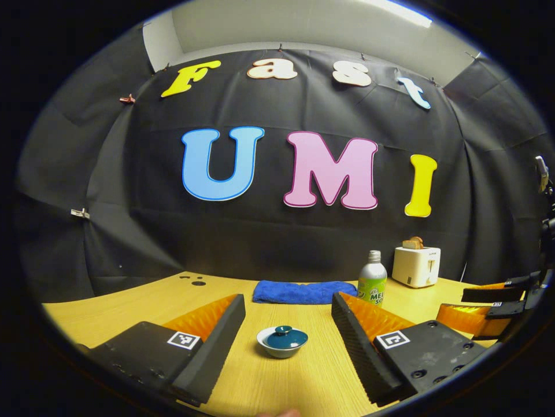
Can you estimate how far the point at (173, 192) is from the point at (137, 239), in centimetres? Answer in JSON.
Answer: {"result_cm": 29.4}
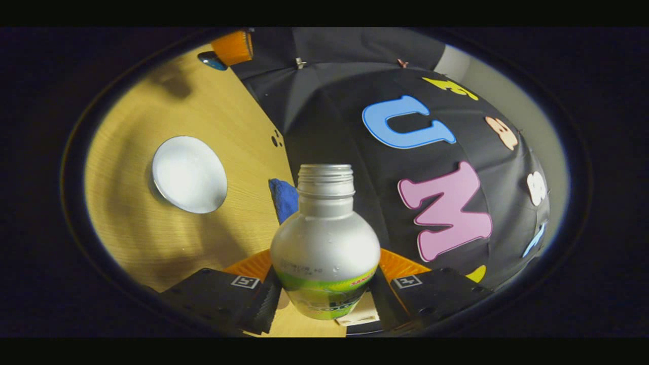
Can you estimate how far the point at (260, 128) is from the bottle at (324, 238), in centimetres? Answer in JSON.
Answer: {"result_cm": 51.3}
